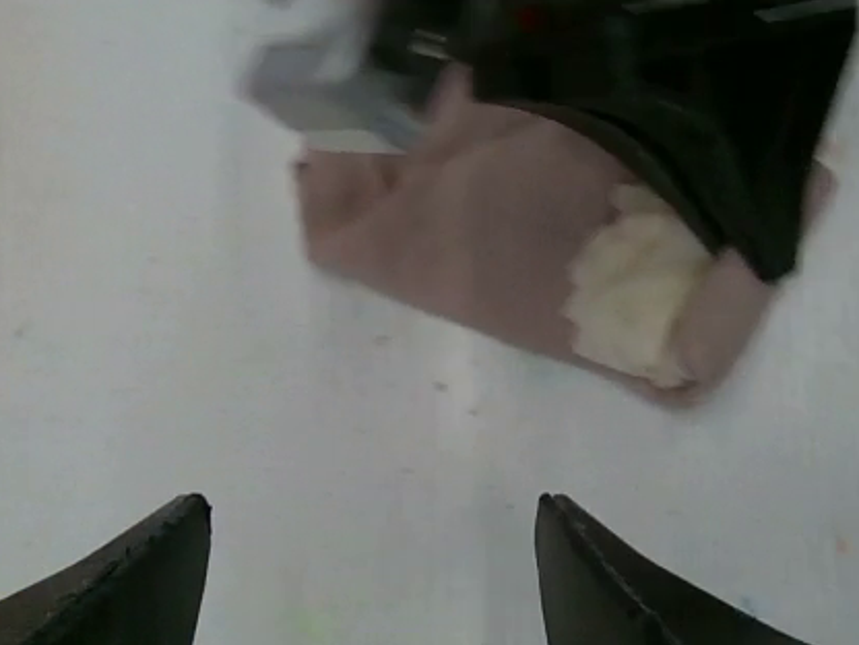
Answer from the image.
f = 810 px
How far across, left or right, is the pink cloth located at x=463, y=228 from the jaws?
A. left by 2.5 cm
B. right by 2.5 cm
B
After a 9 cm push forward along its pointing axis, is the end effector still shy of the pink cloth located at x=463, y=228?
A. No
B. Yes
B
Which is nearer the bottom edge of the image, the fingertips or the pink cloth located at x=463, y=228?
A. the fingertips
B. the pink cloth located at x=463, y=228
A
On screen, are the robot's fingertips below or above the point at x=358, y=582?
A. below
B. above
B
